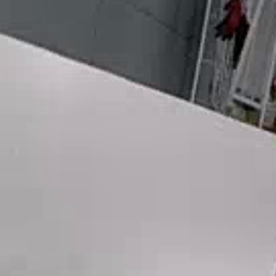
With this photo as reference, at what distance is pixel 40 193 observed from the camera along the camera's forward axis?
22.4 centimetres

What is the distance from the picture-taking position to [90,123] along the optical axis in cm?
24.6

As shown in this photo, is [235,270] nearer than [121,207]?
No

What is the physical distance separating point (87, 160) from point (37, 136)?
0.040 m

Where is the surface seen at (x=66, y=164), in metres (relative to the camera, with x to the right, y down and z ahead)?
(-0.039, 0.014, 0.236)

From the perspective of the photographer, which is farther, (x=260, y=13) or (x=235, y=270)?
(x=260, y=13)

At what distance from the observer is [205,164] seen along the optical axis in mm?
357

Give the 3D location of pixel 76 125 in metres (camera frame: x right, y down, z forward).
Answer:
(-0.033, -0.006, 0.237)

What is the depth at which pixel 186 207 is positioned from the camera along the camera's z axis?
34.6 centimetres

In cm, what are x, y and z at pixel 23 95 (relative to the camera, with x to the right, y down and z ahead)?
(-5.4, -2.0, 20.7)

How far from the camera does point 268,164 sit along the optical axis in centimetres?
46.3

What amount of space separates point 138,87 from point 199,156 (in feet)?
0.326

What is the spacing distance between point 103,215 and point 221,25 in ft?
4.922

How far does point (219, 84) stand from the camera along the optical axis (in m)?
1.805

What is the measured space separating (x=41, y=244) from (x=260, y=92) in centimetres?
186.6

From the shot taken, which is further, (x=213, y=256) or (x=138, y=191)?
(x=213, y=256)

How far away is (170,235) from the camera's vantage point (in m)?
0.333

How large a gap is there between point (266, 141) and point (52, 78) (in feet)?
0.932

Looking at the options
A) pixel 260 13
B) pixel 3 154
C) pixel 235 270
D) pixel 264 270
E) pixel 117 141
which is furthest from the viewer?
pixel 260 13

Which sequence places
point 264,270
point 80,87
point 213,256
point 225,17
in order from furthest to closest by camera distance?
point 225,17 → point 264,270 → point 213,256 → point 80,87

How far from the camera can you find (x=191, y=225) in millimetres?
357

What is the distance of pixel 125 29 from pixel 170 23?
25.7cm

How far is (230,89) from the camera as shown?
1.760 meters
